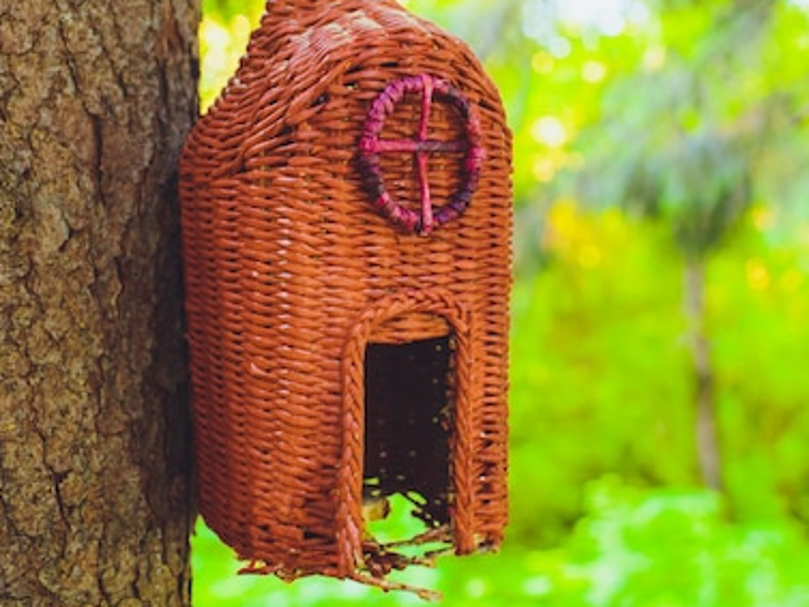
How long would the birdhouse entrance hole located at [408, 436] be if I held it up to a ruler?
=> Estimated 0.137 m.
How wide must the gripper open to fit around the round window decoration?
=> roughly 0.070 m
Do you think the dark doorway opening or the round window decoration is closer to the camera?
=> The round window decoration.
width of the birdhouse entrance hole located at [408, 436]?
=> 0.063 m wide.
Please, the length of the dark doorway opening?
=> 0.104 m, roughly.
